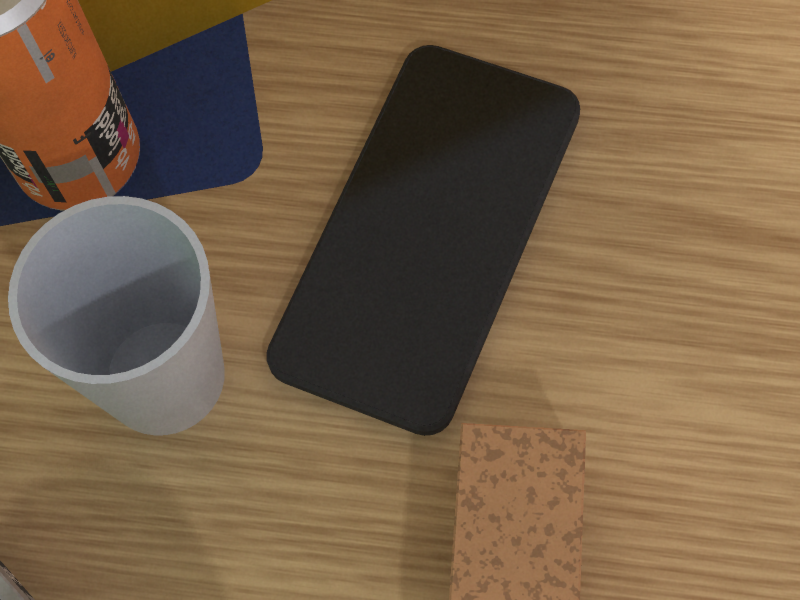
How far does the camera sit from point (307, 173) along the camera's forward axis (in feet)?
2.007

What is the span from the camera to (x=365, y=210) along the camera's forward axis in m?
0.595

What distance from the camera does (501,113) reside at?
23.91 inches

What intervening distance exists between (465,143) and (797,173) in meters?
0.132

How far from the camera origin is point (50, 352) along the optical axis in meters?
0.516

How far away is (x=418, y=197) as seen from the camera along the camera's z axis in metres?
0.595

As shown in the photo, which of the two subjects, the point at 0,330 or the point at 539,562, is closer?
the point at 539,562

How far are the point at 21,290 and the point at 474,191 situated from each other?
184 mm

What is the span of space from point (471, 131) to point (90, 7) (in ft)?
0.520

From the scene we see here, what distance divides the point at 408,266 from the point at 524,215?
0.164 ft

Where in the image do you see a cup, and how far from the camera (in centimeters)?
(122,312), 57.1 centimeters

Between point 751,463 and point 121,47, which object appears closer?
point 751,463

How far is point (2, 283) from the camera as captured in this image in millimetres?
602

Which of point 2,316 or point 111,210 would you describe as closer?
point 111,210

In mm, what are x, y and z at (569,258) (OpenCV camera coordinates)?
(66, -16, 590)

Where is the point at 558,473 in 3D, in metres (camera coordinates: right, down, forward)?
(0.054, 0.059, 0.513)

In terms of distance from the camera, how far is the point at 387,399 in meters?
0.564

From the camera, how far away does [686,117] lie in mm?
611
